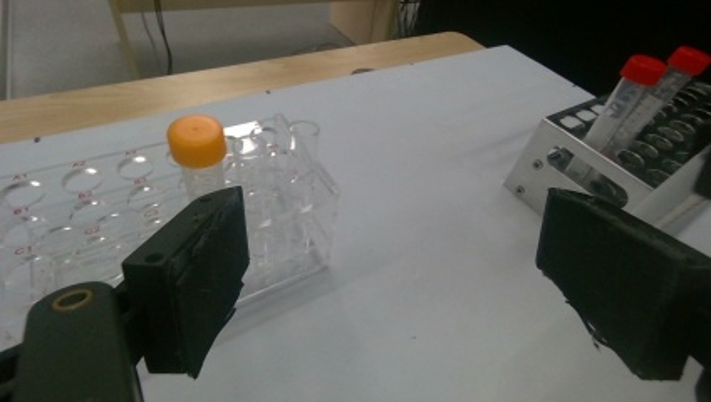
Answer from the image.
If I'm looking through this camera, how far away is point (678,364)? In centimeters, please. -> About 6.6 cm
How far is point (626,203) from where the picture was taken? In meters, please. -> About 0.253 m
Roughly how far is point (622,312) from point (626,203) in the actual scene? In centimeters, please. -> About 22.8 cm
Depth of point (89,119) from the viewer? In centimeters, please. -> About 34.7 cm
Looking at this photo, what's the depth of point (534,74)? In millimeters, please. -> About 504 mm
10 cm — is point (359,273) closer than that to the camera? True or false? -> False
